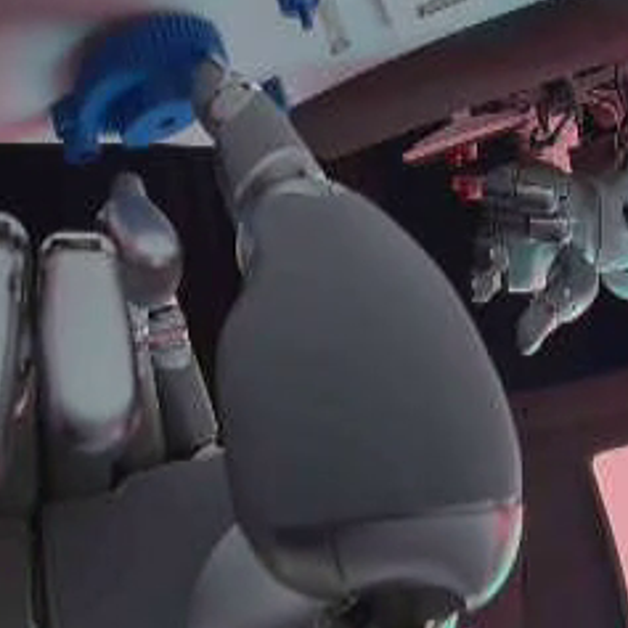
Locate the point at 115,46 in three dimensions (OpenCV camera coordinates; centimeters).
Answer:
(-6.4, -7.1, 9.2)

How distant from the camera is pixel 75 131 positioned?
0.11 meters

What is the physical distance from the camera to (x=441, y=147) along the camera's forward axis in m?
1.41

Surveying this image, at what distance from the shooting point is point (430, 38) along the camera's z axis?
0.607 ft

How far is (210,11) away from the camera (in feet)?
0.33

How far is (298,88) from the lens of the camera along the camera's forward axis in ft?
0.69

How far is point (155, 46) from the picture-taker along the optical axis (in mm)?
96

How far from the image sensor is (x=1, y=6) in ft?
0.17

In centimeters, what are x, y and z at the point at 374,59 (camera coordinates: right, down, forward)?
(4.4, -12.4, 20.2)

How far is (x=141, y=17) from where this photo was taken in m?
0.09

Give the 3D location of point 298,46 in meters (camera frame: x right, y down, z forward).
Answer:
(-0.004, -0.102, 0.152)

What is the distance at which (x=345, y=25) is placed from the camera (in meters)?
0.14

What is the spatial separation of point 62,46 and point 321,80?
0.17m
